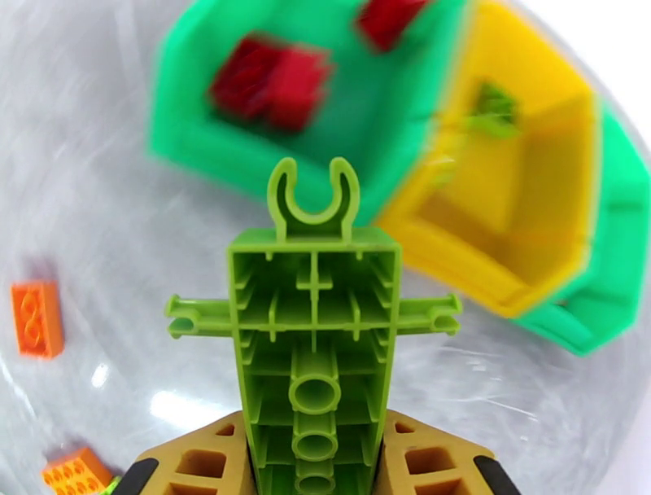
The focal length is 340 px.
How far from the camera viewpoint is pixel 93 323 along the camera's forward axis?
17.9cm

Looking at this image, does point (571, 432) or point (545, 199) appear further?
point (571, 432)

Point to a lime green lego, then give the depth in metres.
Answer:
[314,325], 0.057 metres

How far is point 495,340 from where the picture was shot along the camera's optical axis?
23.1cm

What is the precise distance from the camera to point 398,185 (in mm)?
142

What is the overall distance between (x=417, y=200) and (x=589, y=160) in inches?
5.28

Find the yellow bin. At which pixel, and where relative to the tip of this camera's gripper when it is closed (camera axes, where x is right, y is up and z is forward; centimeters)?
[529, 98], offset (16.7, 17.5, 11.4)

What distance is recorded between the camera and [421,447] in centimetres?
6.4

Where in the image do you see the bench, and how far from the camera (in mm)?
(98, 203), 177 mm

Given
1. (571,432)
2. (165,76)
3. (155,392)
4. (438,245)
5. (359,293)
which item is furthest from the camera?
(571,432)

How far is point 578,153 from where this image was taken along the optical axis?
16.4cm

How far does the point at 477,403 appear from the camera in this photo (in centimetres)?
23.1

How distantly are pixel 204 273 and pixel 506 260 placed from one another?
0.20m

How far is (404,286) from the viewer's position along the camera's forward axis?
0.21 metres

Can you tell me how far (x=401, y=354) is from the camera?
21.6 centimetres

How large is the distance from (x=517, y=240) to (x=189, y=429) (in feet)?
0.84

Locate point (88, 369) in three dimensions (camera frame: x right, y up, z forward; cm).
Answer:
(-15.2, -7.4, 17.8)

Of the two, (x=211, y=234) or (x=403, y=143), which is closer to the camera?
(x=403, y=143)

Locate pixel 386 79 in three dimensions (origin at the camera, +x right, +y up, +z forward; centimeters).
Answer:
(4.8, 12.0, 20.3)

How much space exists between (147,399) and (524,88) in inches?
13.76
